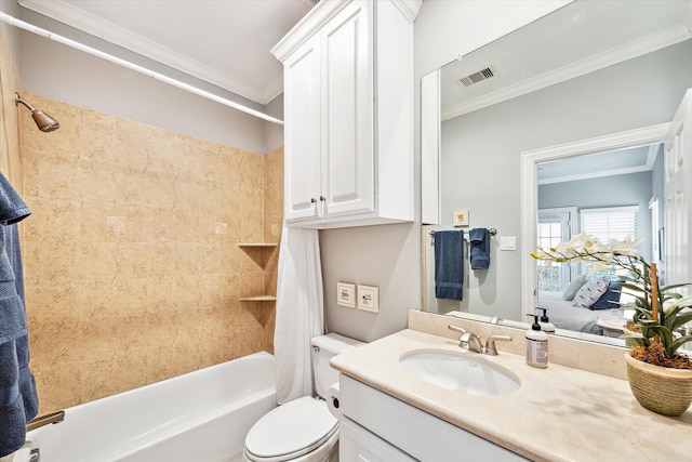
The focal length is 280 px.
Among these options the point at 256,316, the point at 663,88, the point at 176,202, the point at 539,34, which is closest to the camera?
the point at 663,88

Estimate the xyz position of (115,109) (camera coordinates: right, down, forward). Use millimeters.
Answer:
(-1499, -787, 1790)

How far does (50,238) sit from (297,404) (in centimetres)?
165

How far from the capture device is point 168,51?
194cm

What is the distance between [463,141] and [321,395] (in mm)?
1584

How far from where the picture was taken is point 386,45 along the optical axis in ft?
3.97

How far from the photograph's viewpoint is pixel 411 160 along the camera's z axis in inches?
52.6

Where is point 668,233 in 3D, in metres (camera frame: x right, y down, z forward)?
(0.93, 0.01, 0.79)

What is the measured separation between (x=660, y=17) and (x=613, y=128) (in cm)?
33

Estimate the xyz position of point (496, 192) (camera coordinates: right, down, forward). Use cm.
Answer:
(62, -16, 112)

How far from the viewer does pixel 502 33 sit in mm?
1114

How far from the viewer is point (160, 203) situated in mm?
1933

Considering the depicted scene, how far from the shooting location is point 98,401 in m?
1.56

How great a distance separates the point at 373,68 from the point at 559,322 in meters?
1.21

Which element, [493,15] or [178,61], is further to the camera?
[178,61]

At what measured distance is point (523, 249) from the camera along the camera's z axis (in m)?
1.05

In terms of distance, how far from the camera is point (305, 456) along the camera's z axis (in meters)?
1.16

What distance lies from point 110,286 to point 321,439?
1558 mm

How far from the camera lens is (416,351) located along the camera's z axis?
1080 mm

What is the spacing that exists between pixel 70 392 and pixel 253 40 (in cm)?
240

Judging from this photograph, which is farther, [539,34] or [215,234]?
[215,234]

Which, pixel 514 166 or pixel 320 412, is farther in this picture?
pixel 320 412

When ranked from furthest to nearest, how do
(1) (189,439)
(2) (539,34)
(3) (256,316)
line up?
(3) (256,316)
(1) (189,439)
(2) (539,34)
